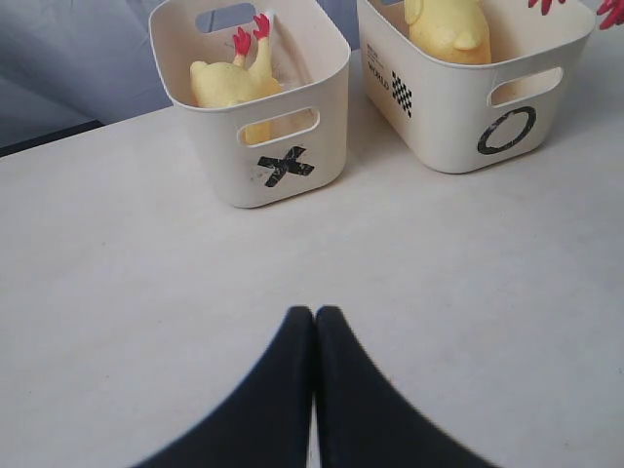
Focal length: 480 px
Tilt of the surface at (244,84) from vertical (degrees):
52 deg
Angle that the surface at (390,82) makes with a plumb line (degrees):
4 deg
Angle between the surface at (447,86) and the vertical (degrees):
3 deg
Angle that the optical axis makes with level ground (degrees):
51 deg
